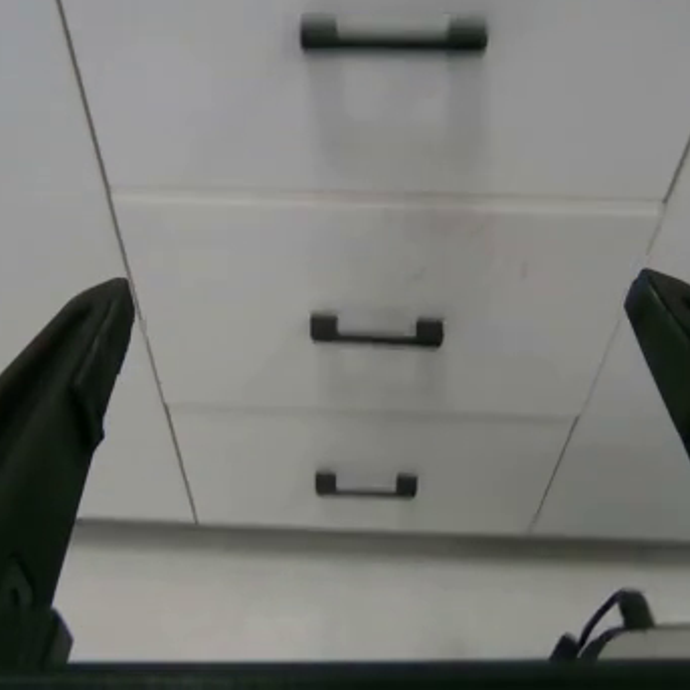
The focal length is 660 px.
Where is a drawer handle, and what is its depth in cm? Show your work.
Location: (463, 39)
Opposite edges: (300, 33), (487, 36)
Size in pixels = sqrt((487 - 300)^2 + (36 - 33)^2) = 187 px
Actual size: about 10.2 cm
Distance from the camera = focal length * actual size / size in pixels = 660 * 10.2 / 187 = 36.0 cm
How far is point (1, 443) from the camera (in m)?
0.09
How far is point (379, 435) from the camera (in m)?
0.60
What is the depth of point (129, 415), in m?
0.59
